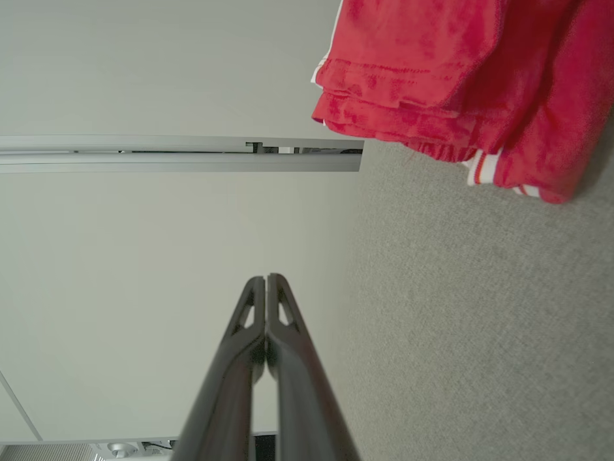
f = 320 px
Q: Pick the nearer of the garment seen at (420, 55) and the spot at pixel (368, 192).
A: the garment seen at (420, 55)
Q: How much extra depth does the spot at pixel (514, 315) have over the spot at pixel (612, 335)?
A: ~40 mm
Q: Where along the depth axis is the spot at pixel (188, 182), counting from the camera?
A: ~659 mm
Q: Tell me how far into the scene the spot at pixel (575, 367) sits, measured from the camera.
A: ~140 mm
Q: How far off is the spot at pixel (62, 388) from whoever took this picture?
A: ~817 mm
